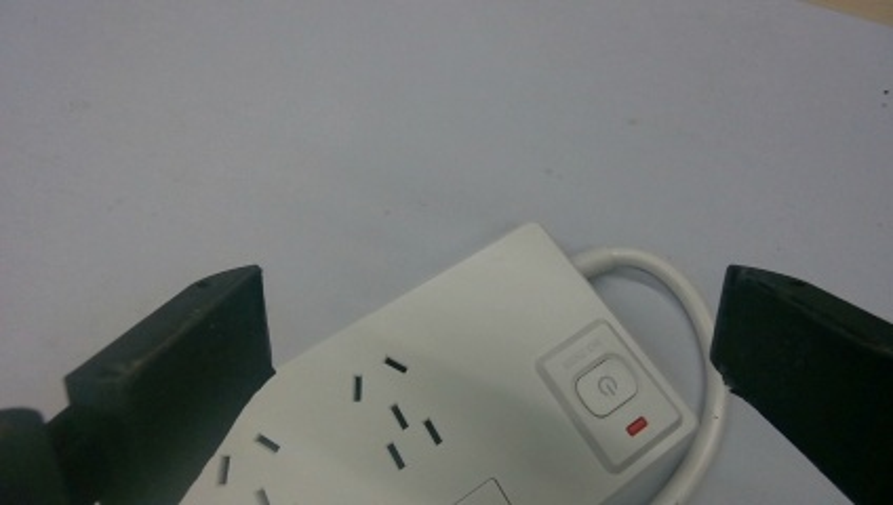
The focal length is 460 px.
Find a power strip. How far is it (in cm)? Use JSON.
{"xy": [485, 398], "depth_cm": 14.0}
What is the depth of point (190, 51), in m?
0.245
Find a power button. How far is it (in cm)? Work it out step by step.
Pixel: (605, 384)
Edge pixels: (584, 403), (629, 369)
Size in the image = √((629 − 584)² + (403 − 369)²) = 56 px
Real size ≈ 1.8 cm
Depth = focal length × real size / size in the image = 460 × 1.8 / 56 = 14.8 cm
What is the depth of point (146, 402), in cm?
6.0
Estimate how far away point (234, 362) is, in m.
0.078
